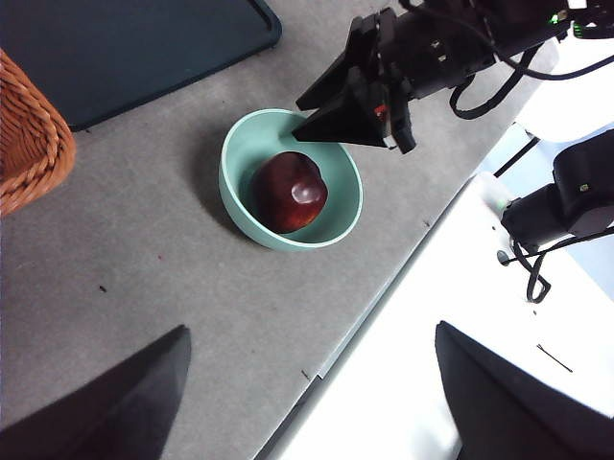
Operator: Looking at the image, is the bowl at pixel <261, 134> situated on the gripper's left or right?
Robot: Left
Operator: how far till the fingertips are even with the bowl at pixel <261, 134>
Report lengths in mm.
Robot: 268 millimeters
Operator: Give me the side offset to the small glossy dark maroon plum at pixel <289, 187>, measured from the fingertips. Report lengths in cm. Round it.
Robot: 2 centimeters to the left
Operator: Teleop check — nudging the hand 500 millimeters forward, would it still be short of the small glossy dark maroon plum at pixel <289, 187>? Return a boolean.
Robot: False
